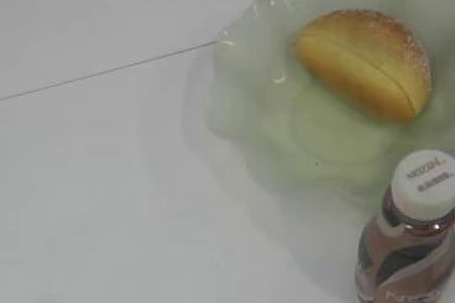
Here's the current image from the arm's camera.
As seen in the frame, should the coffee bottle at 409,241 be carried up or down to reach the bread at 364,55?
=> up
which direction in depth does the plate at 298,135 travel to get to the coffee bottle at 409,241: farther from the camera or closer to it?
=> closer
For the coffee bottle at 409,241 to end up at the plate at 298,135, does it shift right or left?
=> left
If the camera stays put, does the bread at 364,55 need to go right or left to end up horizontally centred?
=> left
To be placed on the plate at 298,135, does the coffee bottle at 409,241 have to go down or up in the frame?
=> up
